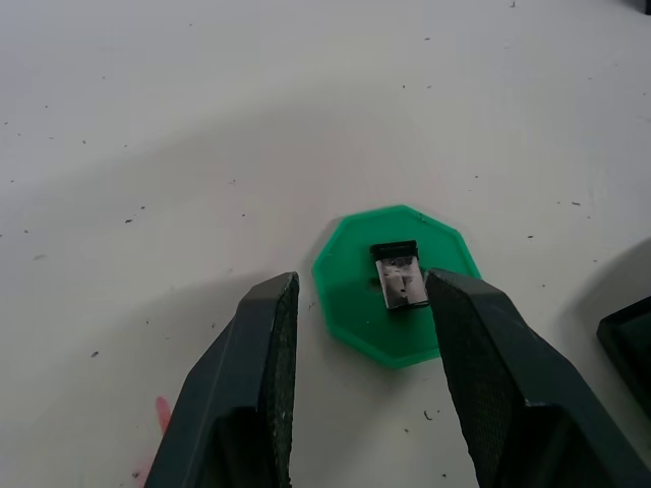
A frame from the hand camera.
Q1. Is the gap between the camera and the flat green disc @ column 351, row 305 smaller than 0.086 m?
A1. no

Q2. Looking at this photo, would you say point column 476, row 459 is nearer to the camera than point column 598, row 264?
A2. yes

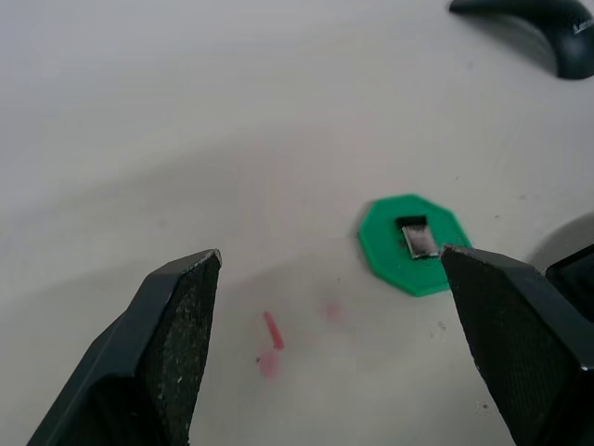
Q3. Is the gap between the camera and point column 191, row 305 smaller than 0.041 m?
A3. no

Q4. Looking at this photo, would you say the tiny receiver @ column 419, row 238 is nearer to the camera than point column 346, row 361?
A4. no

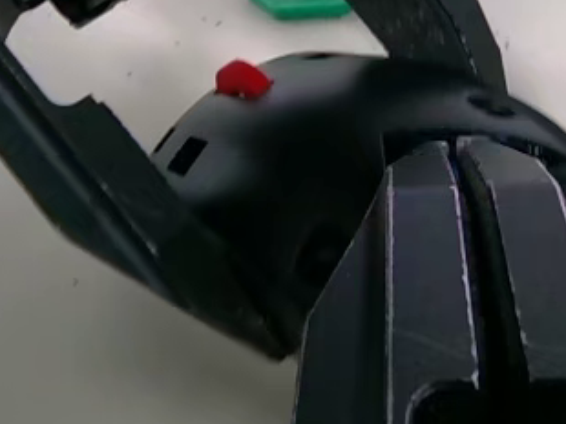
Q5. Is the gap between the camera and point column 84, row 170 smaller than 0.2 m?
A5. yes

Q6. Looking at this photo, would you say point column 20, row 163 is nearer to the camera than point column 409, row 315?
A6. no

